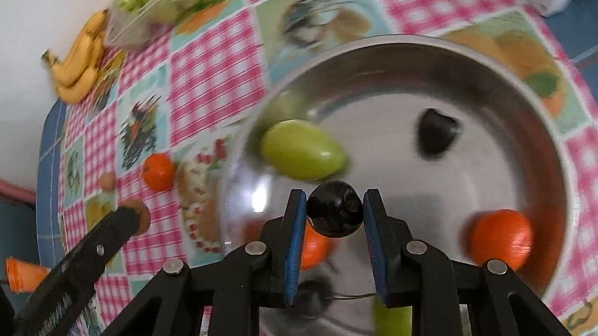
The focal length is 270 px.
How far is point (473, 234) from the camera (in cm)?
14.0
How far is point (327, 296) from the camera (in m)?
0.164
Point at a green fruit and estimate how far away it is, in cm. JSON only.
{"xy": [393, 319], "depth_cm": 12.3}
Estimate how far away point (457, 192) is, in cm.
16.6
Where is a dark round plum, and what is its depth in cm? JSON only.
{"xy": [335, 215], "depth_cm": 11.3}
